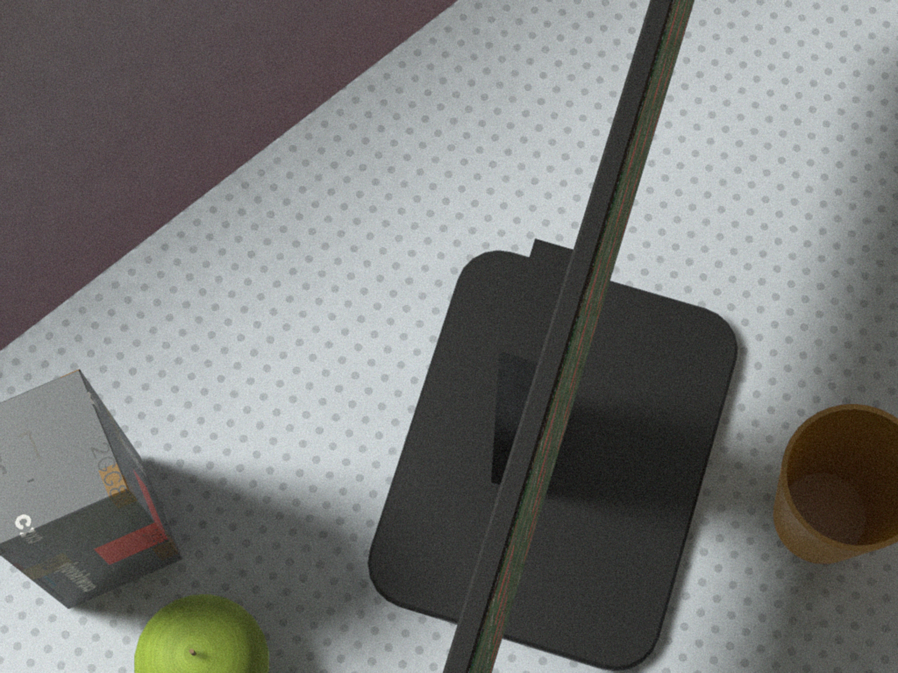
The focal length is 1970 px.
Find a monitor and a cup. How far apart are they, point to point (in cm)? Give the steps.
Monitor: pixel (607, 446), depth ~ 112.9 cm
Cup: pixel (839, 485), depth ~ 112.7 cm
Offset across the image ~ 13.5 cm
Depth offset = 112.9 - 112.7 = 0.2 cm
Distance = sqrt(offset across the image**2 + depth offset**2) = sqrt(13.5**2 + 0.2**2) = 13.5 cm
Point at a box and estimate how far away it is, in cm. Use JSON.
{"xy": [76, 495], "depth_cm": 93.9}
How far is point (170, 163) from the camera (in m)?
1.724
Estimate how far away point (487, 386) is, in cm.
113.9
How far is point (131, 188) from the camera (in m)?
1.708
